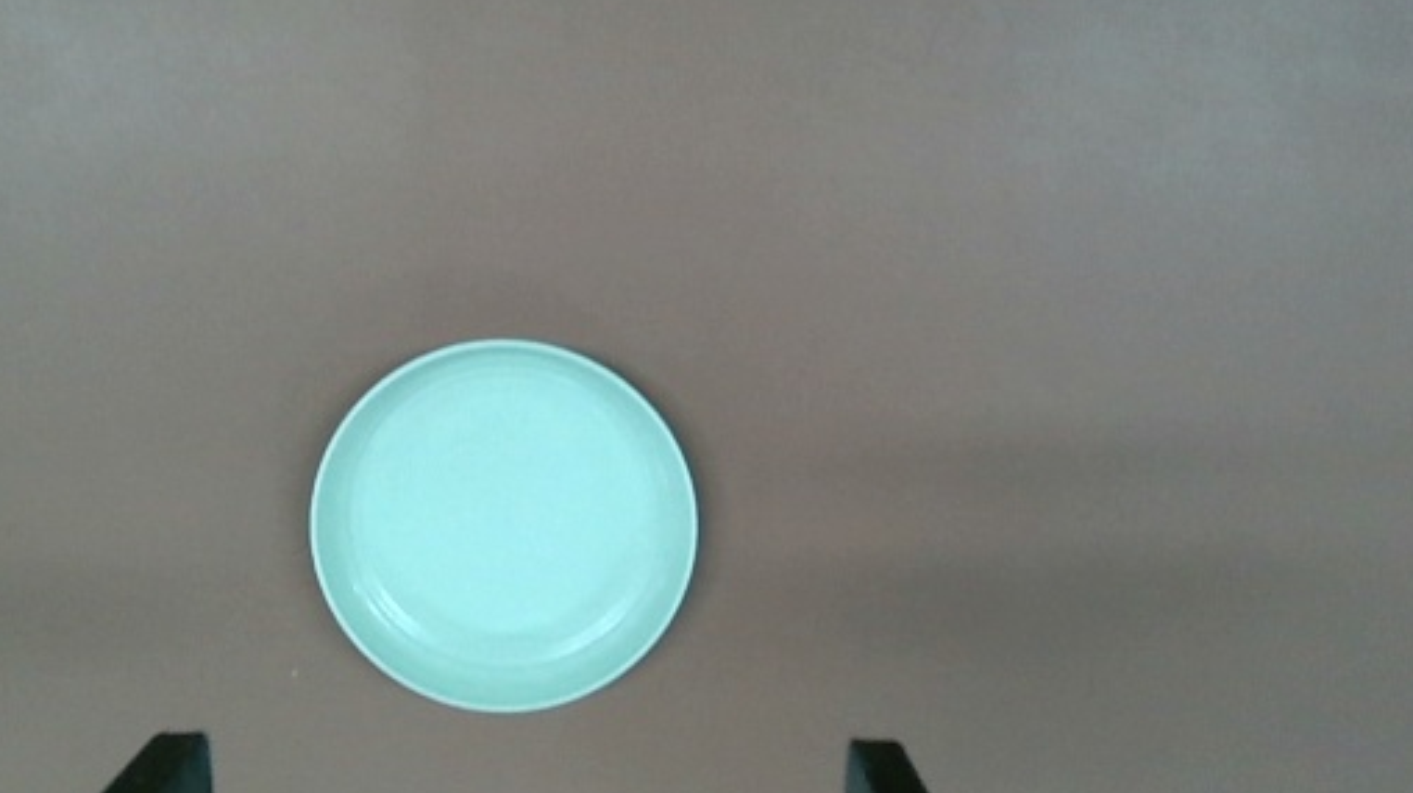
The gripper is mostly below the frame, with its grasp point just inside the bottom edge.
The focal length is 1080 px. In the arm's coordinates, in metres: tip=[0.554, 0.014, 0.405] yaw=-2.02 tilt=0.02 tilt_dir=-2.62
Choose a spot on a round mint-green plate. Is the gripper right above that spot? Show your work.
Round mint-green plate: pixel (502, 521)
Going straight down, the gripper lands at: (568, 388)
Gap right in the picture: about -0.036 m
Gap up in the picture: about -0.072 m
Picture right, in the arm's axes = (cos(yaw), sin(yaw)) = (cos(-2.02), sin(-2.02)) = (-0.434, -0.901)
Picture up, in the arm's axes = (-sin(yaw), cos(yaw)) = (0.901, -0.434)
Move = gap right * picture right + gap up * picture up = -0.036 * (-0.434, -0.901) + (-0.072) * (0.901, -0.434) = (-0.049, 0.064) m
Target = tip + move = (0.554, 0.014) + (-0.049, 0.064) = (0.505, 0.078) m
Distance to move = sqrt((-0.049)^2 + 0.064^2) = 0.081 m
Lined up (within 0.02 m)? 0.081 >= 0.02, so no
